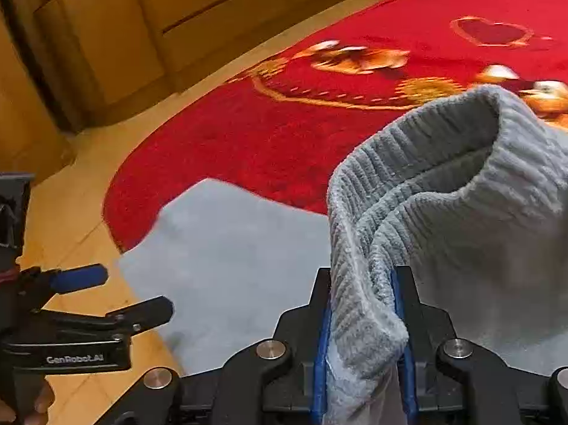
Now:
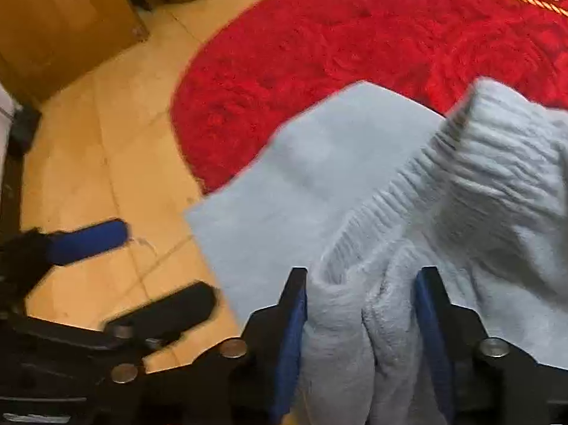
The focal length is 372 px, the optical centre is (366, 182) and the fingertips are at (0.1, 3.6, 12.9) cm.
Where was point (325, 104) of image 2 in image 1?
[186, 193]
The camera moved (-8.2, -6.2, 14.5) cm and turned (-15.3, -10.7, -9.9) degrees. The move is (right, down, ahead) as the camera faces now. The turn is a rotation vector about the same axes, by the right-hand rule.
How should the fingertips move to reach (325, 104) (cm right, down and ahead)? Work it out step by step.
Match in image 1: (186, 193)
Lens distortion: too large to triangulate
Estimated depth ≈ 20.1 cm
Right of the camera = (x - centre x) * depth / focal length = (325 - 366) * 20.1 / 372 = -2.2 cm
Down from the camera = (y - centre y) * depth / focal length = (104 - 182) * 20.1 / 372 = -4.2 cm
Offset = (right, down, depth) - fingertips = (-2.2, -4.2, 20.1) - (0.1, 3.6, 12.9) = (-2.3, -7.8, 7.2) cm
Between the fingers? no
